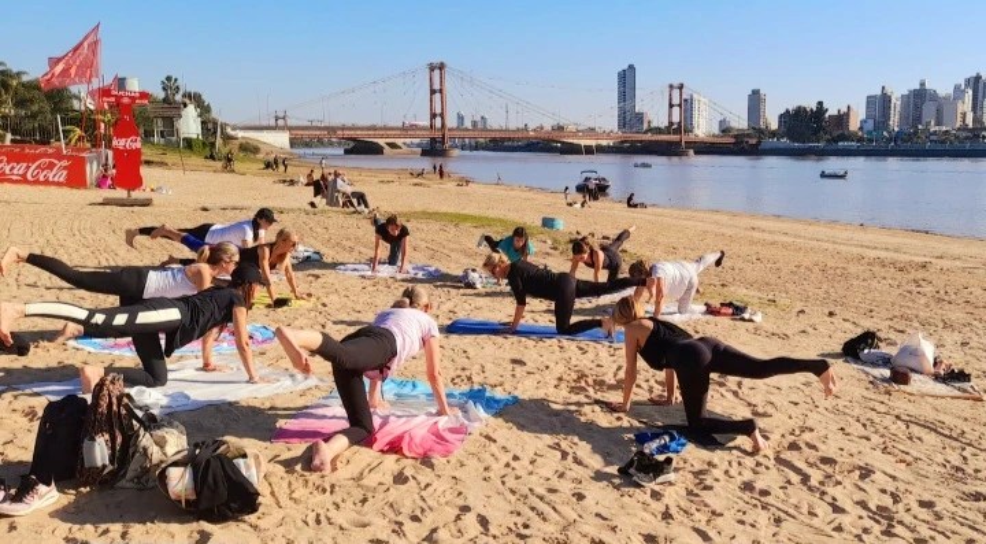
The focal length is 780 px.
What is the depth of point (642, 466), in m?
4.934
